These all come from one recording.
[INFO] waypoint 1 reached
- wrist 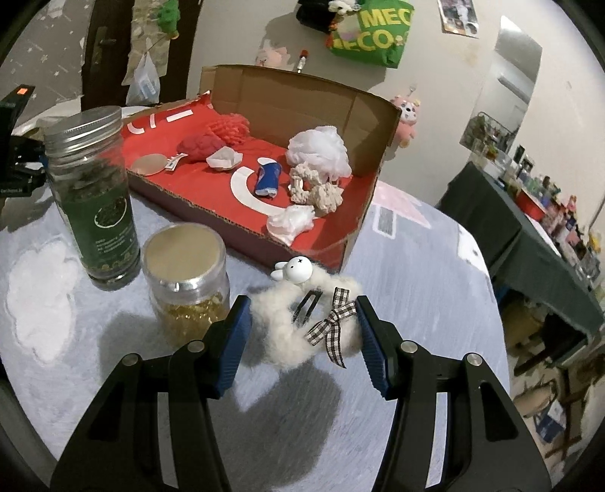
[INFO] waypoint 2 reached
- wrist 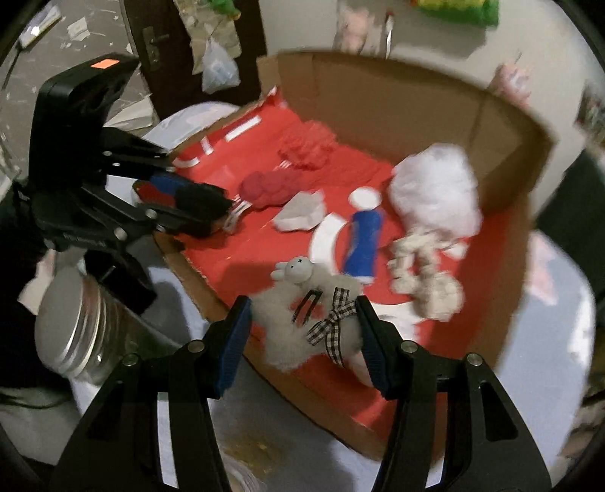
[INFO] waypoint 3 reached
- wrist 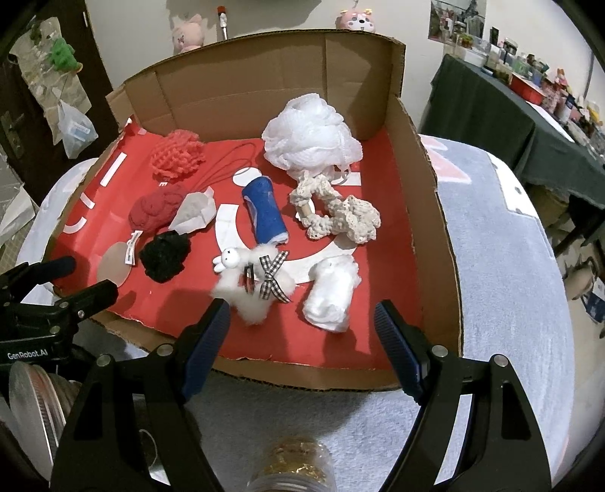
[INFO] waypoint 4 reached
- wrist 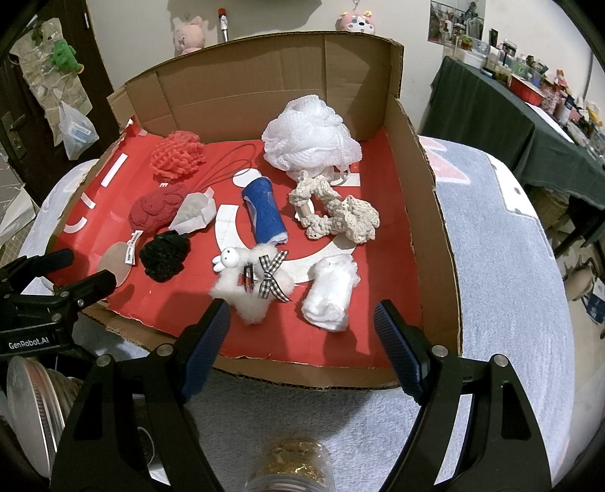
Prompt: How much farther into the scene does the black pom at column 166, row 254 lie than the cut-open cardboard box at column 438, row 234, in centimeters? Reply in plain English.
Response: 5.7 cm behind.

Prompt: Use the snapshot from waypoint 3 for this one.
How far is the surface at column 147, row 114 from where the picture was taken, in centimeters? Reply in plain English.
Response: Maybe 24.9 cm.

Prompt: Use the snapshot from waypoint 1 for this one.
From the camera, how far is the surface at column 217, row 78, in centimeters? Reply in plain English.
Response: Looks like 35.8 cm.

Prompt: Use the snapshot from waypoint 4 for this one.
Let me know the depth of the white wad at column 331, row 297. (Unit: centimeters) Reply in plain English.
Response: I'd say 14.7 cm.

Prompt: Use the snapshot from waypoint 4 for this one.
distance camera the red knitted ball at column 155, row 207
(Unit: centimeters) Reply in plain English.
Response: Around 19.2 cm.

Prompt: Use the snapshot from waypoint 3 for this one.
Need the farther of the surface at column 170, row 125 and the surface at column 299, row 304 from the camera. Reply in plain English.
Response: The farther one is the surface at column 170, row 125.

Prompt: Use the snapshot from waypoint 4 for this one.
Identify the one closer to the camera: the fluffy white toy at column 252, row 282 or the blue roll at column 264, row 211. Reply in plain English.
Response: I'd say the fluffy white toy.

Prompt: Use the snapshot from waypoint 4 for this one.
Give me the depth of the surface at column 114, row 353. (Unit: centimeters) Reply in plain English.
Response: Approximately 14.4 cm.

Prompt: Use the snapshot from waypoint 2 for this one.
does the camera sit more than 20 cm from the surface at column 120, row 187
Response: Yes

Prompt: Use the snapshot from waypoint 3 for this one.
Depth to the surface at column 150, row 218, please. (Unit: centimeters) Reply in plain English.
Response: Estimated at 19.0 cm.

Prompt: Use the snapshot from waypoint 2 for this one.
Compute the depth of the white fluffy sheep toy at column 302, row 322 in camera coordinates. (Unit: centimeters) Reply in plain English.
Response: Approximately 10.8 cm.

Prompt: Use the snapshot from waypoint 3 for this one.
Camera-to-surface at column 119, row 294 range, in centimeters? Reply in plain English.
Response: Estimated at 17.1 cm.

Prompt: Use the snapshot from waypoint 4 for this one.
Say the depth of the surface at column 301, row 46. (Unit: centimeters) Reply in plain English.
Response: Somewhere near 17.8 cm.

